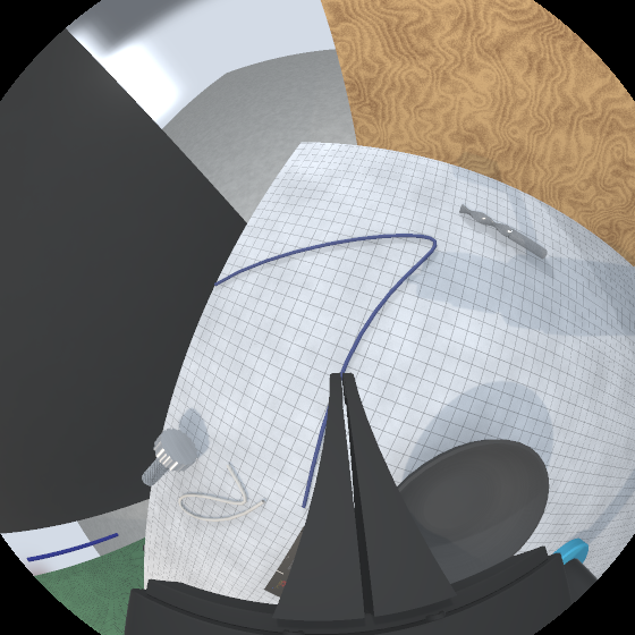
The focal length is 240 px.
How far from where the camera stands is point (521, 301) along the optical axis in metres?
0.174

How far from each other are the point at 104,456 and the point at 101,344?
1.185 ft

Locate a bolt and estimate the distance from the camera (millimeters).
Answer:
(171,455), 184 millimeters

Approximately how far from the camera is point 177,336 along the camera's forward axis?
61.4 centimetres

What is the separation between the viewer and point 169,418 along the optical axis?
241 millimetres

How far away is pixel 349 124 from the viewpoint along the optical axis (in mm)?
1430

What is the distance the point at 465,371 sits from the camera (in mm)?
177

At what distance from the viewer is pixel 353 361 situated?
205 millimetres

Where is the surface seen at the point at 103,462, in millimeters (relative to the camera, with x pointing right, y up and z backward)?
(-623, -422, -402)

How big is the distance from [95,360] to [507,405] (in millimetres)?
717

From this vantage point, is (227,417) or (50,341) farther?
(50,341)

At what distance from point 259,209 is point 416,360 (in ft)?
0.824

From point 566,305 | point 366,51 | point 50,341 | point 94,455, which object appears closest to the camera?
point 566,305

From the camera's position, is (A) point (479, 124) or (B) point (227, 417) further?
(A) point (479, 124)

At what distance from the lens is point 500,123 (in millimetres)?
249

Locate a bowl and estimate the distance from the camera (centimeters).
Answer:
(477, 504), 13.7 centimeters

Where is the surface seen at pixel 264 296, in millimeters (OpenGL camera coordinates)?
(-55, 22, -243)

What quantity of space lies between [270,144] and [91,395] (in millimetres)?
2014

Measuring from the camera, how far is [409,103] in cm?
32.0
